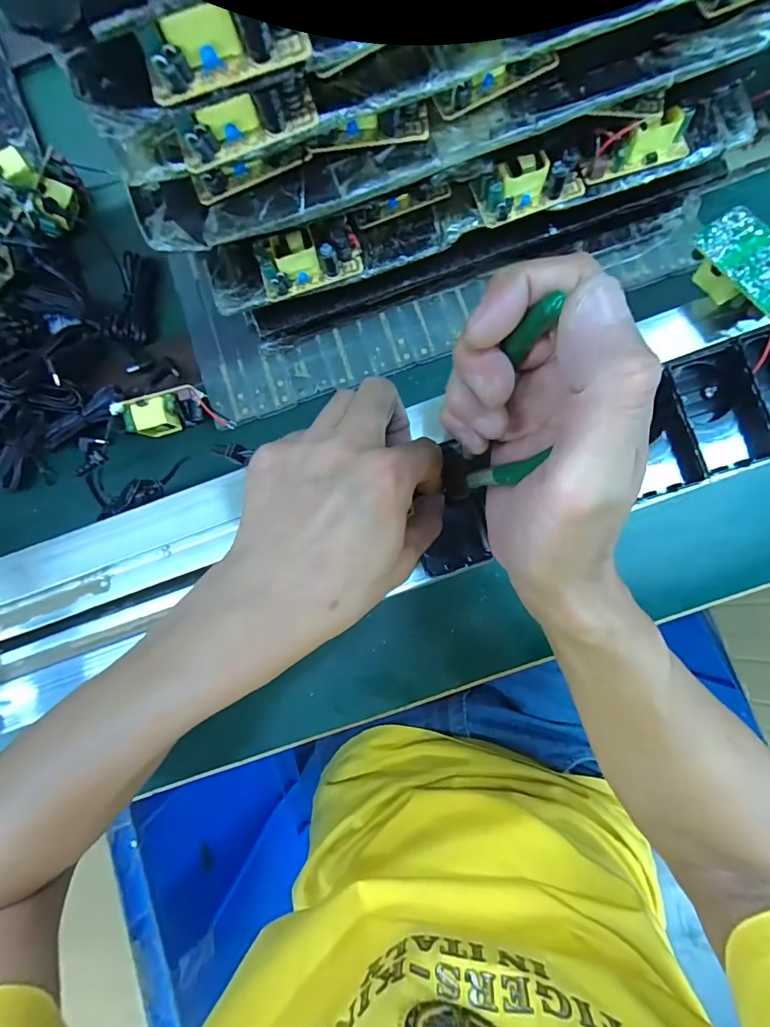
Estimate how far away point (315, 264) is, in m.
0.267
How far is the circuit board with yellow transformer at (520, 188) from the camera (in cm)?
27.1
